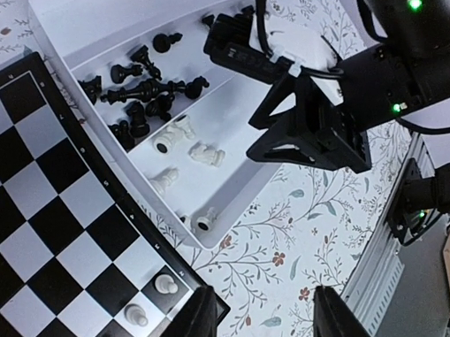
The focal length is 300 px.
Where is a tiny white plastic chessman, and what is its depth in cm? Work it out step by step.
Pixel: (202, 153)
Opposite edges: (191, 149), (223, 159)
Size in the image = √((223 - 191)² + (159 - 149)²) = 34 px
True size ≈ 3.2 cm
Depth = focal length · true size / size in the image = 300 · 3.2 / 34 = 28.2 cm
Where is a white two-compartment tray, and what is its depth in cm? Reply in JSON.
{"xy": [93, 18], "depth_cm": 23.9}
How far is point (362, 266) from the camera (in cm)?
41.6
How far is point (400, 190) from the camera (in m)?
0.539
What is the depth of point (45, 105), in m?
0.188
